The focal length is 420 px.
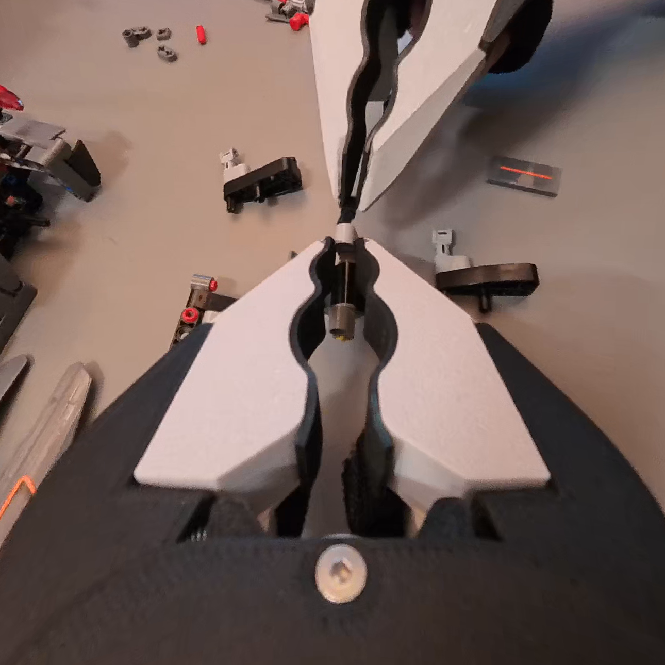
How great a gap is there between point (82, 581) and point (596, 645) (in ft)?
0.196

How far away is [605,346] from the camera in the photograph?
163mm

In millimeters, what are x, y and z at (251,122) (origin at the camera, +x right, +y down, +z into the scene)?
(-46, -123, 226)

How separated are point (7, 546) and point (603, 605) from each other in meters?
0.074

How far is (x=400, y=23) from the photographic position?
15.1 centimetres

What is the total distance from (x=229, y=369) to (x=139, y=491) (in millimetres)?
26

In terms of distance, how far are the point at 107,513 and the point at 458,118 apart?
226 millimetres

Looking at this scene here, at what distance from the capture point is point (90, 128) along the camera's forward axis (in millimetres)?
239

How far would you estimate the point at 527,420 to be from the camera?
0.073 metres

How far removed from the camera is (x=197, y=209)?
210mm

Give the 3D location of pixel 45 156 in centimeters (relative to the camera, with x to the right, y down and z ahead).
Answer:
(-13.5, -8.5, 19.1)

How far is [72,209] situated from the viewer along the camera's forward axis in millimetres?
220

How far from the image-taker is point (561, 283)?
0.173 metres

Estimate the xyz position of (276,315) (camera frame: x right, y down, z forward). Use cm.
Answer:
(-1.3, -0.5, 9.8)

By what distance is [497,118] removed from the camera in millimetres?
205

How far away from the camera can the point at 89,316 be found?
19.7cm
